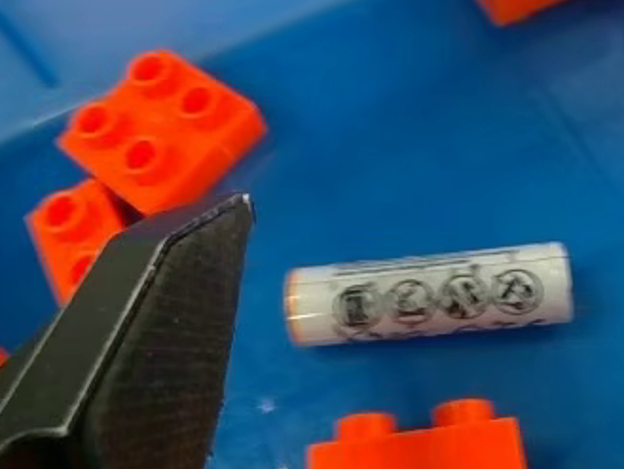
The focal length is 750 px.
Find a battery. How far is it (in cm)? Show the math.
Pixel: (509, 285)
Endpoints: (285, 309), (570, 281)
Apparent size = sqrt((570 - 285)^2 + (309 - 281)^2) = 286 px
True size ≈ 4.9 cm
Distance from the camera = focal length * true size / apparent size = 750 * 4.9 / 286 = 12.8 cm
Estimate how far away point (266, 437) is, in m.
0.13
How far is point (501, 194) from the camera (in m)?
0.15
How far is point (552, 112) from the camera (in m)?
0.16
